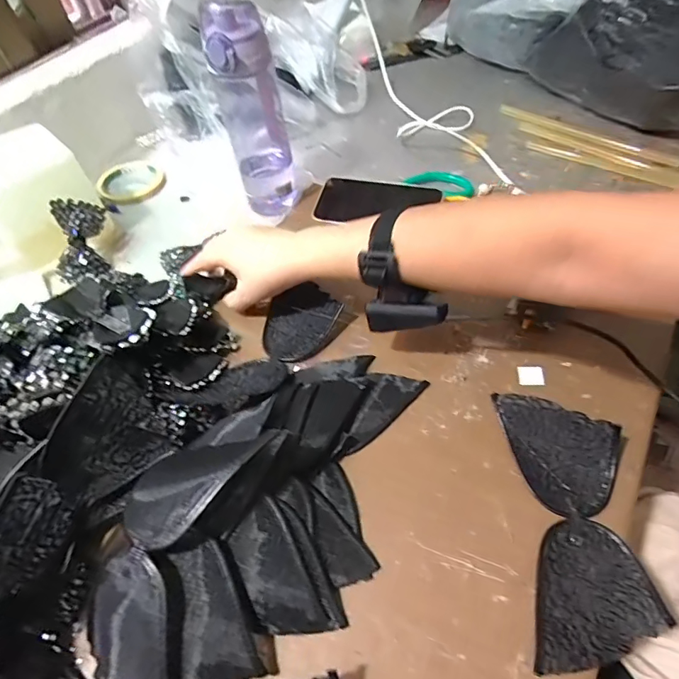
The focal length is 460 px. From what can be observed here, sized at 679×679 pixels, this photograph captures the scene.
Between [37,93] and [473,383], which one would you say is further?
[37,93]

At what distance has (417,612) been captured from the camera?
31.9 centimetres

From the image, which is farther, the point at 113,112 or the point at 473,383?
the point at 113,112

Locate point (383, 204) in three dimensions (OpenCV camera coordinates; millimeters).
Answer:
(59, -171, 612)

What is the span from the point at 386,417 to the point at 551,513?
0.16 metres

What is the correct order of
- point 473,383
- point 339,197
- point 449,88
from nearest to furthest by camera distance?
point 473,383 < point 339,197 < point 449,88

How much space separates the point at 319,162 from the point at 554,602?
24.58 inches

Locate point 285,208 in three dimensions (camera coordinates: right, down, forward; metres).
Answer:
(-0.069, -0.172, 0.647)

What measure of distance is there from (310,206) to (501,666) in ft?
1.74

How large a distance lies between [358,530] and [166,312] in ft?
0.91

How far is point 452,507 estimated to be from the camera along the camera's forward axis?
1.192 ft

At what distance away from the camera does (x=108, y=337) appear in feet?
1.36

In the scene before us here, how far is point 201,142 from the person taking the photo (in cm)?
75.0

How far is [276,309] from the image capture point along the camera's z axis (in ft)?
1.70

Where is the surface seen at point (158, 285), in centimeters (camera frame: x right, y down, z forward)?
(-18.7, -5.3, 50.6)

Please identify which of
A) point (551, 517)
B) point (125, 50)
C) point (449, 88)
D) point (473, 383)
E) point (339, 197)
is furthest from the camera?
point (449, 88)

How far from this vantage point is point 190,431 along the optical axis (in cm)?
41.0

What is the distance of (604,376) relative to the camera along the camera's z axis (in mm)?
422

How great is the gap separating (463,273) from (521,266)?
0.140 feet

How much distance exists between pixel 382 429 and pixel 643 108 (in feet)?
1.93

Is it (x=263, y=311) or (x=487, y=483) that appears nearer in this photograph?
(x=487, y=483)

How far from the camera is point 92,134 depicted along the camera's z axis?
75.7cm

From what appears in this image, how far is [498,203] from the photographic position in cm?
32.4
